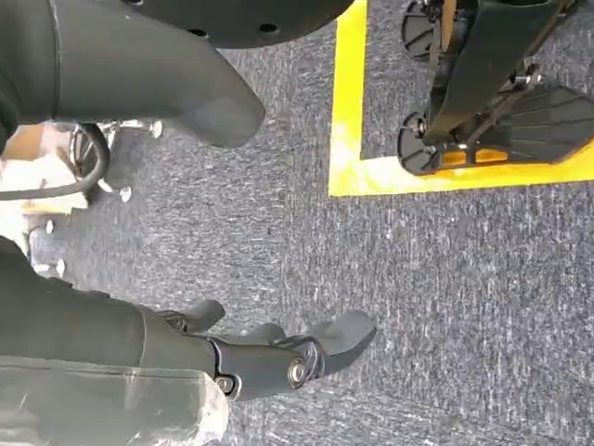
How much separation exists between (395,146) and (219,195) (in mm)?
436

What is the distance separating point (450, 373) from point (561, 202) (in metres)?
0.28

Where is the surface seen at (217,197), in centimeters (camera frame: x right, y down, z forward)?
(-19.0, -6.1, 94.9)

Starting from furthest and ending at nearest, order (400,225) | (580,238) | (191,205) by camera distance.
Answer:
1. (191,205)
2. (400,225)
3. (580,238)

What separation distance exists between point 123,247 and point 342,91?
31.78 inches

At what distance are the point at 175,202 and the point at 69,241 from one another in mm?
629

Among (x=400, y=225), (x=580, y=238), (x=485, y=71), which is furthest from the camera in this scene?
(x=400, y=225)

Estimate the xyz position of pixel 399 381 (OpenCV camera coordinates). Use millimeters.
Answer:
(161, 252, 647)

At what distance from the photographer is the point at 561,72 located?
1.835ft

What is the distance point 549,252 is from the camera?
1.788 ft

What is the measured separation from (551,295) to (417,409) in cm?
25.6

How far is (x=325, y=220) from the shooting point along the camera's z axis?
30.02 inches

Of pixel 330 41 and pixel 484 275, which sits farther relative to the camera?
pixel 330 41

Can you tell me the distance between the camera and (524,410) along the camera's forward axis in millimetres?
544

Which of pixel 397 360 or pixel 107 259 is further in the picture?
pixel 107 259

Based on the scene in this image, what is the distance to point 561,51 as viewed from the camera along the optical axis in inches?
22.14

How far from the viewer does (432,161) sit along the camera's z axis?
0.63 meters

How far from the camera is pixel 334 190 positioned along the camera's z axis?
756 millimetres

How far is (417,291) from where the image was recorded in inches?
25.46

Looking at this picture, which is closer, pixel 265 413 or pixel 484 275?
pixel 484 275

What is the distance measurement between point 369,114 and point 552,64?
27.2 centimetres

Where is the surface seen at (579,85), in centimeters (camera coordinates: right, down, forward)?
(36.5, -17.9, 54.6)

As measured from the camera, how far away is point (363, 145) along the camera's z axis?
73.2 cm
